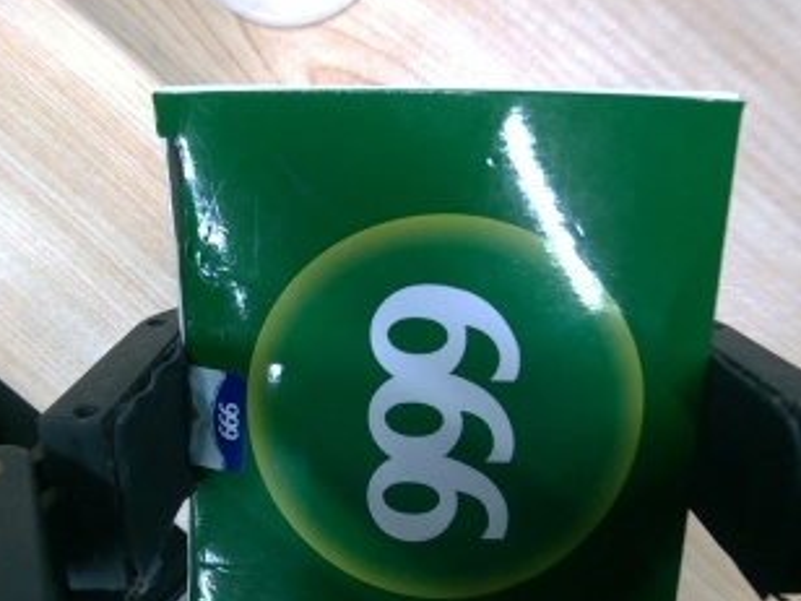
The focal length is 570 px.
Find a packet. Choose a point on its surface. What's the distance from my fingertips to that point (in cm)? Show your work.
Where the fingertips would meet: pixel (418, 331), depth ≈ 11.2 cm
Packet: pixel (453, 243), depth ≈ 7.6 cm
Ahead = object depth − fingertip depth = 7.6 − 11.2 = -3.6 cm
Right of the fingertips ≈ 0.2 cm
Down from the fingertips ≈ -1.4 cm
Total distance = √(ahead² + right² + down²) = √((-3.6)² + 0.2² + (-1.4)²) = 3.9 cm
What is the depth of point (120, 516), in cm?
6.7
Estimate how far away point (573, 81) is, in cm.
15.2
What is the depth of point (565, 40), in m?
0.150
